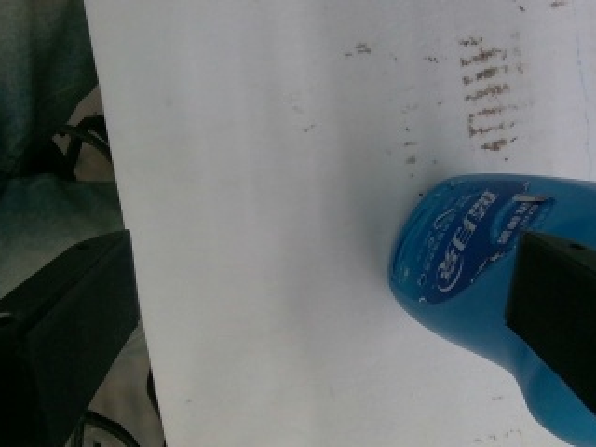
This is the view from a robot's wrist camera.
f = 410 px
From this vantage point, how far off is the spot at (222, 425)?
[A] 26 centimetres [B] 19 centimetres [C] 37 centimetres
[A] 26 centimetres
Work out how far the blue bottle at pixel (487, 270) is from the camera's viewpoint.
[A] 11 centimetres [B] 7 centimetres [C] 16 centimetres
[C] 16 centimetres
What's the camera depth reading for the spot at (455, 181)?
[A] 24 centimetres [B] 12 centimetres
[A] 24 centimetres
Tell me which of the spot at (278, 36) and the spot at (67, 360) is more distant from the lens.
[A] the spot at (67, 360) [B] the spot at (278, 36)
[B] the spot at (278, 36)
which one is more distant the spot at (591, 280) or the spot at (174, 114)
[A] the spot at (591, 280) [B] the spot at (174, 114)
[B] the spot at (174, 114)
Could you work out the distance between the blue bottle at pixel (487, 270) and the spot at (174, 114)?
[A] 41 centimetres [B] 19 centimetres
[B] 19 centimetres
What distance separates the spot at (390, 211) from the spot at (67, 360)?
[A] 22 centimetres [B] 14 centimetres
[A] 22 centimetres
